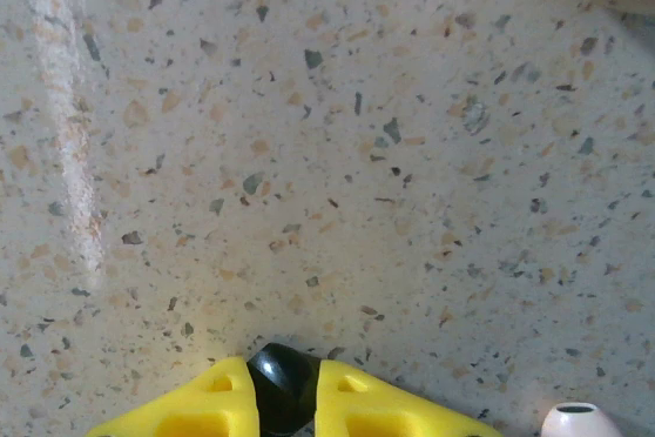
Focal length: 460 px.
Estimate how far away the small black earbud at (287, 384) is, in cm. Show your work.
Physical span ≈ 1.6 cm
Endpoints: (281, 345), (295, 433)
Span in the image = √((295 - 281)² + (433 - 345)²) = 89 px
Depth = focal length × physical span / span in the image = 460 × 1.6 / 89 = 8.3 cm
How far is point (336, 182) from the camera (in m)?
0.080
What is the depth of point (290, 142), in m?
0.078
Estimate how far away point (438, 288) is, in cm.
8.7
